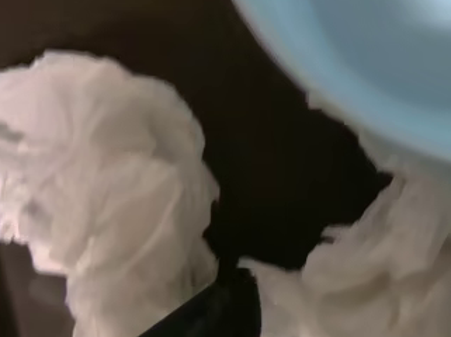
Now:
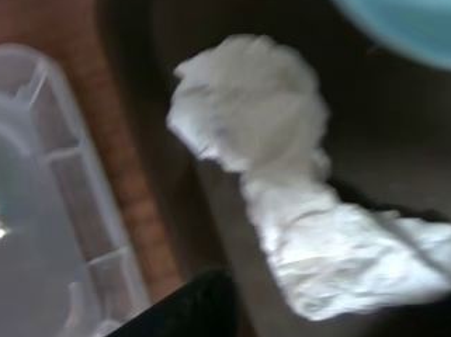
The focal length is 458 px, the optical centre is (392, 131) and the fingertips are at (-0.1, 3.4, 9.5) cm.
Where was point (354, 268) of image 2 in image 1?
out of view
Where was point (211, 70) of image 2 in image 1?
[17, 106]
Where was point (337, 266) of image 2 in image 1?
out of view
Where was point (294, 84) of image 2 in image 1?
[161, 142]
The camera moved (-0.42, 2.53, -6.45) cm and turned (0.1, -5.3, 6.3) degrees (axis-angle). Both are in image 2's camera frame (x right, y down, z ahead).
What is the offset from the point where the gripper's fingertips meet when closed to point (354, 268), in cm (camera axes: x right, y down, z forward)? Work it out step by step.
Same point in image 1: out of view, so can't triangulate
Estimated depth ~ 17.1 cm
Right of the camera = (x - centre x) * depth / focal length = (354 - 392) * 17.1 / 458 = -1.4 cm
Down from the camera = (y - centre y) * depth / focal length = (268 - 131) * 17.1 / 458 = 5.1 cm
From the fingertips = (right, down, depth) - fingertips = (-1.4, 5.1, 17.1) - (-0.1, 3.4, 9.5) = (-1.3, 1.7, 7.6) cm
If I closed now, would that point be between the fingertips? no
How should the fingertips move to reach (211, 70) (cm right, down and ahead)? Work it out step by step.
Same point in image 1: (17, 106)
Lens distortion: small
Corrected for the turn = (17, 106) rotated by (-0.1, 5.3, -6.3) degrees = (83, 145)
Shift in x = 83 - 211 = -128 px
Pixels from centre = 83 - 392 = -309 px
Depth = (focal length * move right - pixels from centre * move ahead) / shift = (458 * (-0.42) - (-309) * (-6.45)) / (-128) = (-192.36 - 1993.05) / (-128) = -2185.41 / (-128) = 17.1 cm
Right of the camera = (x - centre x) * depth / focal length = (211 - 392) * 17.1 / 458 = -6.8 cm
Down from the camera = (y - centre y) * depth / focal length = (70 - 131) * 17.1 / 458 = -2.3 cm
From the fingertips = (right, down, depth) - fingertips = (-6.8, -2.3, 17.1) - (-0.1, 3.4, 9.5) = (-6.7, -5.7, 7.6) cm
If I closed now, would that point be between the fingertips? no
